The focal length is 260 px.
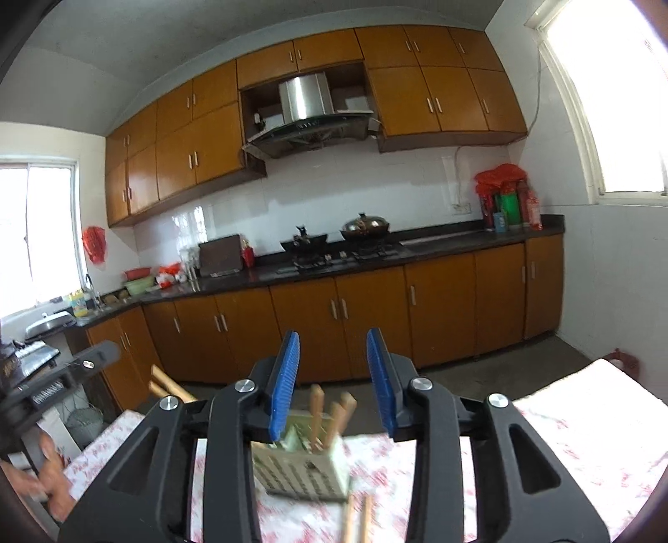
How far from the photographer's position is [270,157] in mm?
1807

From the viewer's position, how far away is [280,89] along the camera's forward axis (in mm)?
1476

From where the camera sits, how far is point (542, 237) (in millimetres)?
1213

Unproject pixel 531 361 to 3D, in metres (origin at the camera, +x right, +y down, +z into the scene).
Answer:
(1.253, 0.573, 1.198)

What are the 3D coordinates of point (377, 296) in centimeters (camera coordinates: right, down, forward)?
(23.8, 13.9, 139.4)

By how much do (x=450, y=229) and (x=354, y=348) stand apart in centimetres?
114.9

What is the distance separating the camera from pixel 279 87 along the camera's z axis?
4.864 ft

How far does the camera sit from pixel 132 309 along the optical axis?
1506mm

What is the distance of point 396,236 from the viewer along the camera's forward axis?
187.9 cm

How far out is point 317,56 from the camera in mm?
1339

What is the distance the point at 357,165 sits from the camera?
71.99 inches

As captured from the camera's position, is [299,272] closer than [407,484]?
No

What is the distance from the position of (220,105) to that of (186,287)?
54.17 inches

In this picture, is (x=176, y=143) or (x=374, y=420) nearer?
(x=374, y=420)

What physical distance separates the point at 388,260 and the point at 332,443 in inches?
46.75

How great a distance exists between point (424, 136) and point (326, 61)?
868 millimetres

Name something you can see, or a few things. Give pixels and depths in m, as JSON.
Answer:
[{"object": "stove counter", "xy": [336, 263], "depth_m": 1.473}]

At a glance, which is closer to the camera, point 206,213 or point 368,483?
point 368,483
